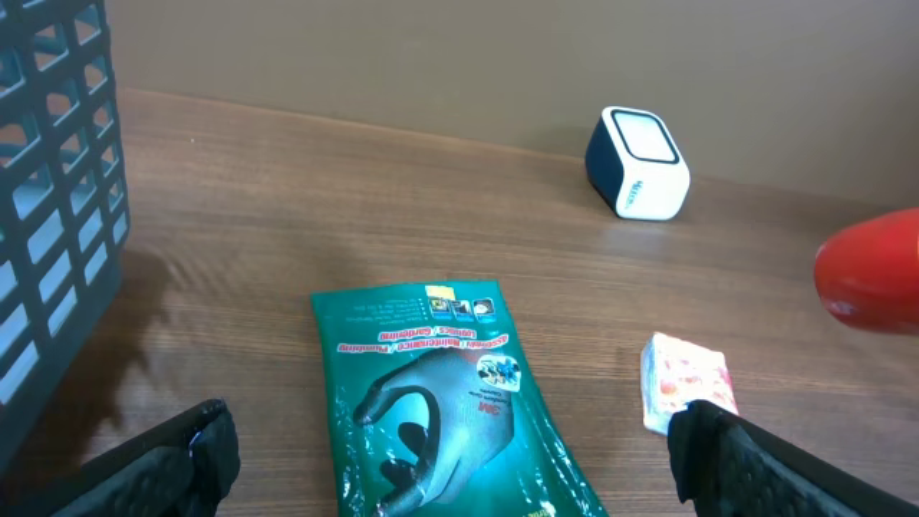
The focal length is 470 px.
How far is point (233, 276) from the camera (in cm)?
33.7
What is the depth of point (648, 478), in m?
0.275
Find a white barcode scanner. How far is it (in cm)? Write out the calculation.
Location: (636, 165)
Opposite edges: (585, 158), (688, 169)
Apparent size = √((688 - 585)² + (169 - 158)²) = 104 px
Actual size ≈ 11.9 cm
Distance from the camera = focal length × actual size / apparent size = 470 × 11.9 / 104 = 53.8 cm
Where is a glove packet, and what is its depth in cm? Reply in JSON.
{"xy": [448, 447], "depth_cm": 24.4}
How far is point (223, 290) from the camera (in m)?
0.323
